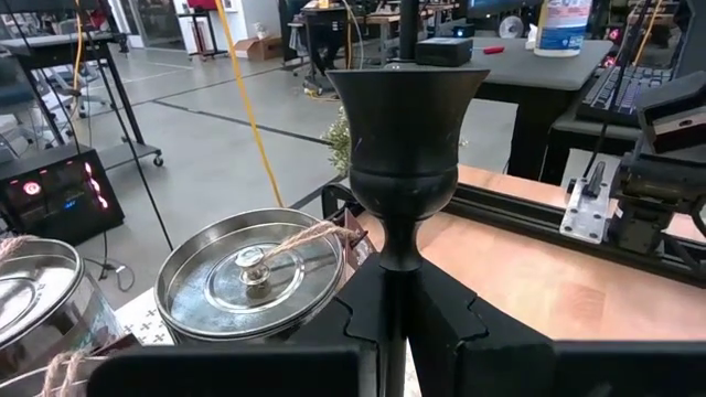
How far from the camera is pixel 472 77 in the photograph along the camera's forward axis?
0.252ft

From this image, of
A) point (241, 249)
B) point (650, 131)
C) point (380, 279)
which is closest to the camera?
point (380, 279)

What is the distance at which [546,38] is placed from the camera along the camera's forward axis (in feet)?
3.126

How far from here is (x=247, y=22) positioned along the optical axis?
188.21 inches

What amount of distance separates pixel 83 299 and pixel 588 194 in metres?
0.663

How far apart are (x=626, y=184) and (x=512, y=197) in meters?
0.173

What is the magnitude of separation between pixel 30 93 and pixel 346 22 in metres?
2.936

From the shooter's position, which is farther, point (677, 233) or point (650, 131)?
point (677, 233)

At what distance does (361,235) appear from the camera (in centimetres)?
17.2

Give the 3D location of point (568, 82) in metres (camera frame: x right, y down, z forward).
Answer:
(0.461, -0.260, 0.767)

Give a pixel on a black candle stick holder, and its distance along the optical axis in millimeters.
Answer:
(407, 122), 77 millimeters

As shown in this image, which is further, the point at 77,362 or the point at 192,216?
the point at 192,216

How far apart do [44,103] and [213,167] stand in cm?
121.3

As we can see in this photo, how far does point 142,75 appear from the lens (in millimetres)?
4632

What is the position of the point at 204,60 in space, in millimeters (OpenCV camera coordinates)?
(-2215, -2075, 5185)

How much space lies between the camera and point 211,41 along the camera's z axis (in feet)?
16.719

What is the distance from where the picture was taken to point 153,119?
3.409 meters

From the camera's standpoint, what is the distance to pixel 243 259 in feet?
0.466
